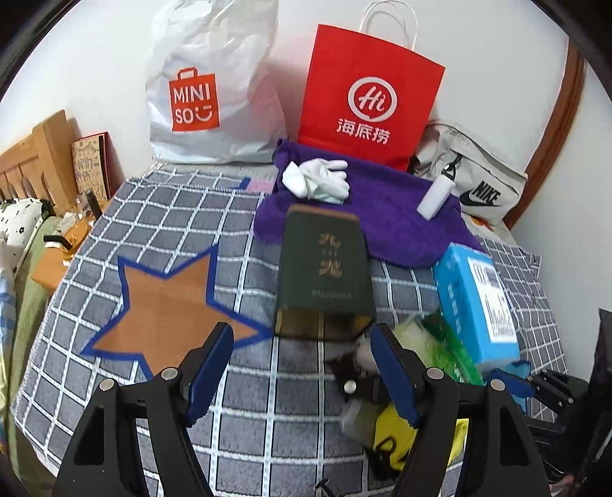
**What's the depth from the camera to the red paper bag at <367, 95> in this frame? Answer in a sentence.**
The distance between the lens and the red paper bag at <367, 95> is 0.31 m.

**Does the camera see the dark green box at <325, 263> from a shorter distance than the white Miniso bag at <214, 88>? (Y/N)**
Y

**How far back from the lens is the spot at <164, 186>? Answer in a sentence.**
Measured from the camera, the spot at <164, 186> is 0.30 m away.

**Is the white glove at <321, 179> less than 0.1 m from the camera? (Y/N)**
N

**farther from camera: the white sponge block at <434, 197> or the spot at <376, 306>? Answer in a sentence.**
Of the white sponge block at <434, 197> and the spot at <376, 306>, the camera is farther from the white sponge block at <434, 197>.

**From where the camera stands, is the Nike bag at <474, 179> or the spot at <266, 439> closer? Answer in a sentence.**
Comparing the Nike bag at <474, 179> with the spot at <266, 439>, the nearer to the camera is the spot at <266, 439>.

